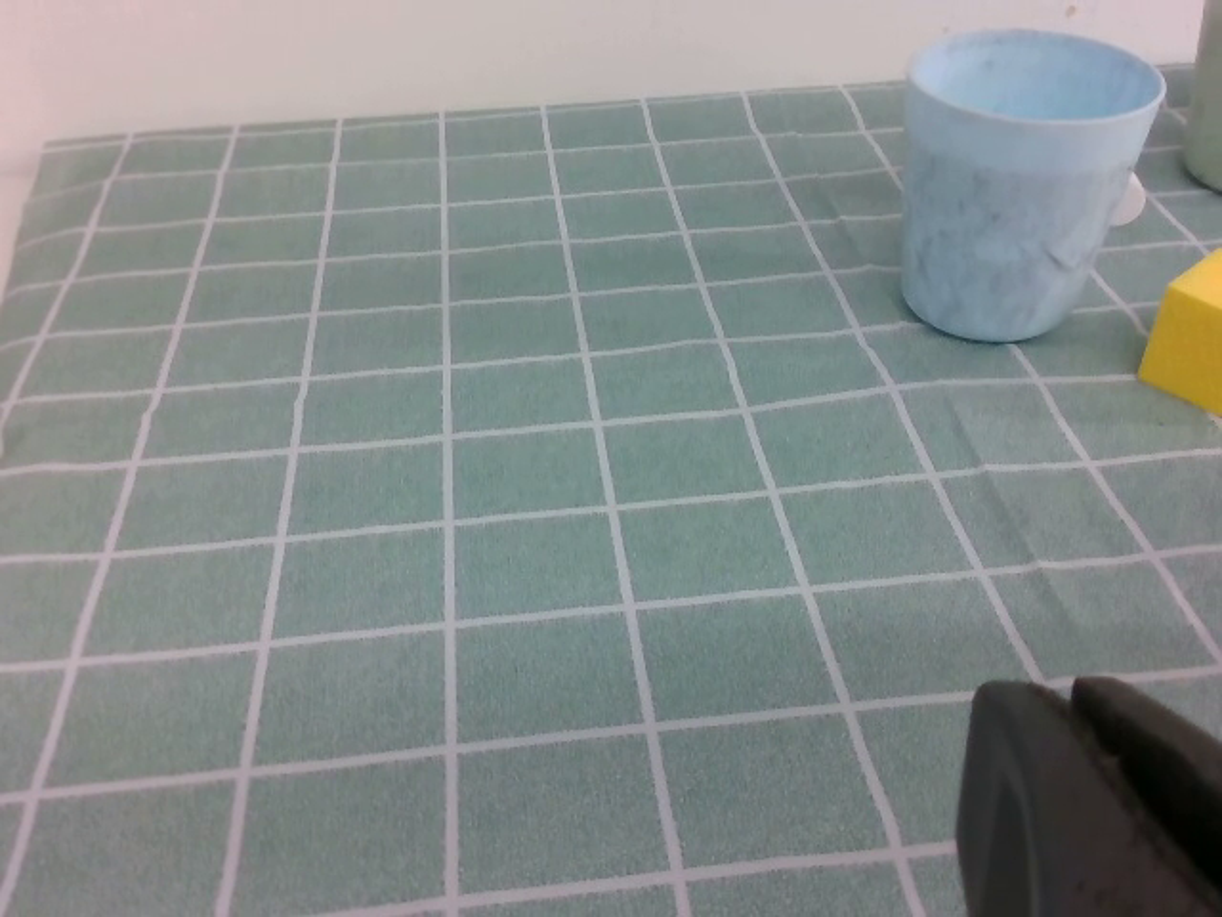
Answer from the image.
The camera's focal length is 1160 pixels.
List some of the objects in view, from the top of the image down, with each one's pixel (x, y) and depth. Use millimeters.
1. light blue cup: [1024, 148], 348 mm
2. white round object: [1133, 201], 476 mm

